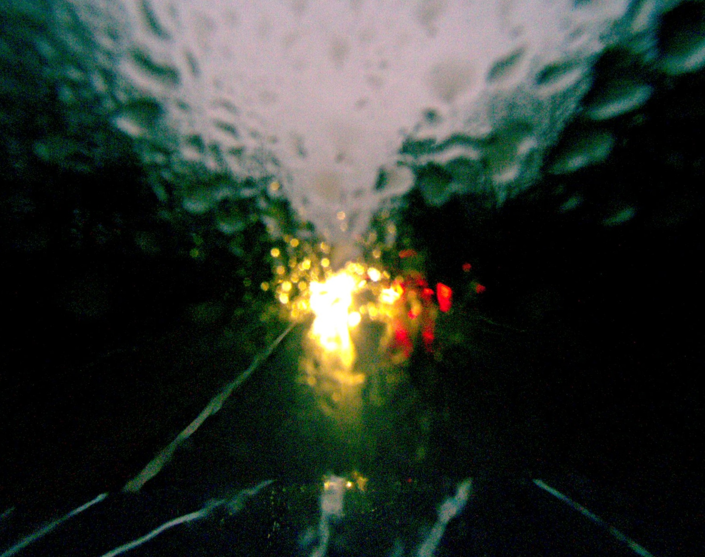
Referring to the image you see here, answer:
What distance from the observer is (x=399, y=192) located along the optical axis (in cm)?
7331

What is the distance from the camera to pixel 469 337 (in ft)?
33.5

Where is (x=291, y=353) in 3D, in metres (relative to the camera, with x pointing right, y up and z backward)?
(-1.38, -1.71, -8.80)

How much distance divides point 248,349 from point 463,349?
5.25 meters

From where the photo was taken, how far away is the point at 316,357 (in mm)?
8280

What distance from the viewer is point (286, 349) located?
9280 mm

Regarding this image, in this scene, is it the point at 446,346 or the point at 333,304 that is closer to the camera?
the point at 446,346

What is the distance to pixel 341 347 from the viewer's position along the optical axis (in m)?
9.46

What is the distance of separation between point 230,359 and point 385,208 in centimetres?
6527

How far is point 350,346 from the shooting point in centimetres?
960

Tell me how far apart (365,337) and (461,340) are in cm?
253

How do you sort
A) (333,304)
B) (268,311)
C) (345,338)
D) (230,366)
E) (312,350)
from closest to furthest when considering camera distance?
1. (230,366)
2. (312,350)
3. (345,338)
4. (268,311)
5. (333,304)

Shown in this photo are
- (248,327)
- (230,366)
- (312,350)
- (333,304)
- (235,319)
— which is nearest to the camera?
(230,366)

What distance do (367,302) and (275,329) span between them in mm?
12376

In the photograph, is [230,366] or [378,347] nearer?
[230,366]

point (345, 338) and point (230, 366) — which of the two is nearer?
point (230, 366)

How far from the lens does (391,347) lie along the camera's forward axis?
9178 mm

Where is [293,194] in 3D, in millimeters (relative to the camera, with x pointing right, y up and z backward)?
(-7539, 10781, -49766)

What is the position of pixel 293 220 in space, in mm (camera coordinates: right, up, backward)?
(-7500, 7432, -50006)

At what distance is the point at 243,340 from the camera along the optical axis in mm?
11678

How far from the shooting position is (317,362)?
7.76 metres

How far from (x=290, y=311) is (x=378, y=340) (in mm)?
11683

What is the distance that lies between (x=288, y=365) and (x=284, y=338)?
11.5 feet
